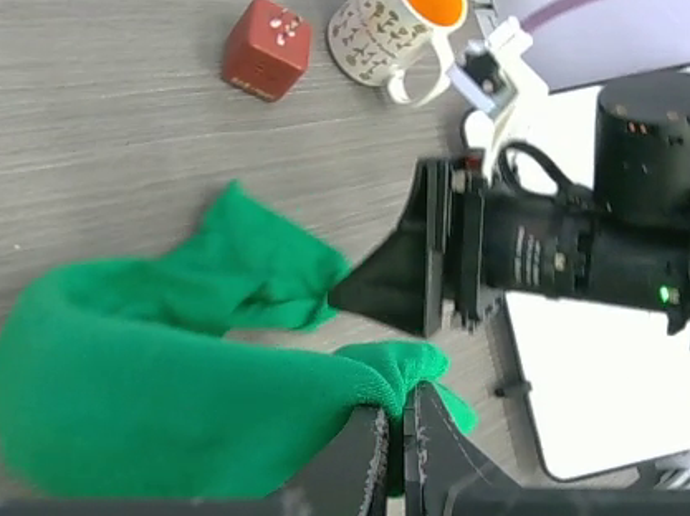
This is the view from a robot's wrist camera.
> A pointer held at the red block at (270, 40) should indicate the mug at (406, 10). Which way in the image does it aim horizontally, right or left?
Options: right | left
right
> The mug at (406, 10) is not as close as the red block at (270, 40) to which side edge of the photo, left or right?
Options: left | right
left
